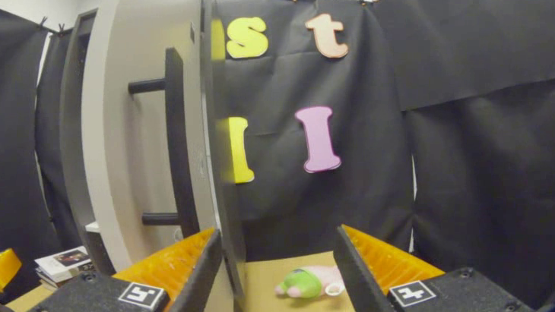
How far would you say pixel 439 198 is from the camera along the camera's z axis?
2.854 ft

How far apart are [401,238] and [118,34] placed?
1.329 metres

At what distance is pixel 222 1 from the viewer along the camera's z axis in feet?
3.307

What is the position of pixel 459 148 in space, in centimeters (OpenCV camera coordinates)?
(70.0, -1.6, 75.2)

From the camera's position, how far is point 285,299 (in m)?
0.617

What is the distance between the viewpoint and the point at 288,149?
103.3 centimetres

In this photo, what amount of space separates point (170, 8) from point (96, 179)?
24.9 cm

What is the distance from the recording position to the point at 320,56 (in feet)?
3.424

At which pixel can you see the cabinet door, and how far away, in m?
(131, 108), 0.138 m

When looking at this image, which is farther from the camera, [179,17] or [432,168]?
[432,168]

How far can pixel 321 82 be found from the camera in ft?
3.438

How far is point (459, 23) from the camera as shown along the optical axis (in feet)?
1.940

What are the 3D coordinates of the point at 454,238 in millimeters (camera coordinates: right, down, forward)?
(739, 414, 777)

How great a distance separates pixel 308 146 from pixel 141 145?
91.2 cm

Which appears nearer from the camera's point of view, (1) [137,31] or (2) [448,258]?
(1) [137,31]

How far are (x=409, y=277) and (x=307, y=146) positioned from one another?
0.959 meters

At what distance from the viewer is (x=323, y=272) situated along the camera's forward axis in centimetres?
60.7

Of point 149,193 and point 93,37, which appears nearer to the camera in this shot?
point 93,37
